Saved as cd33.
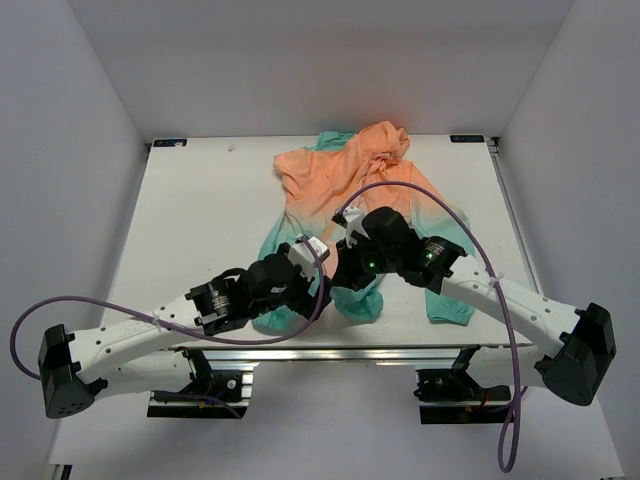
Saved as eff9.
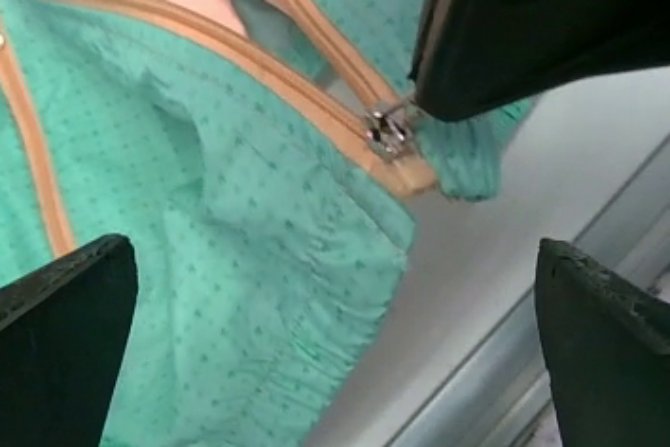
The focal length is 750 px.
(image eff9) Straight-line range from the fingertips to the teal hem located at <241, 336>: 7 cm.
